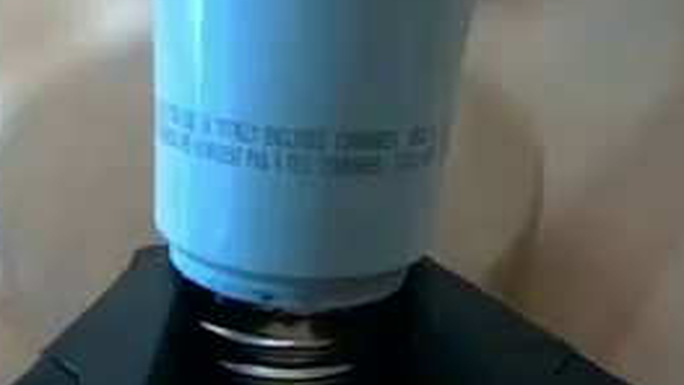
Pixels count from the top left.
distance from camera to point (x=404, y=102) = 8.1 centimeters
point (x=321, y=172) camera range = 8.0 centimeters
3D distance between point (x=100, y=313) and point (x=643, y=45) = 28.7 centimeters
